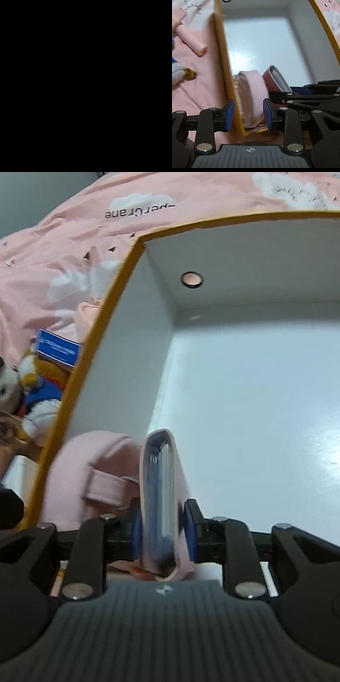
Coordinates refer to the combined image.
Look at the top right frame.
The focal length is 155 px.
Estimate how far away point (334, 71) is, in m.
0.291
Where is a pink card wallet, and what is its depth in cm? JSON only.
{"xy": [275, 78], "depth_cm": 22.9}
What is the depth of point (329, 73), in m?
0.305
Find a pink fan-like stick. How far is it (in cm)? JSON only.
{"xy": [181, 27], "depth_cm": 32.0}
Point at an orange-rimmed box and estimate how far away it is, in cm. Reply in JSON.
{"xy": [317, 10], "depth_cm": 30.8}
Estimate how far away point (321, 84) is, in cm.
21.2
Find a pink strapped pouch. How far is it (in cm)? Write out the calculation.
Pixel: (251, 93)
Edges: (246, 71), (258, 124)
Size in pixels = sqrt((258 - 246)^2 + (124 - 71)^2) = 54 px
Actual size ≈ 7.7 cm
Distance = focal length * actual size / size in pixels = 155 * 7.7 / 54 = 22.1 cm
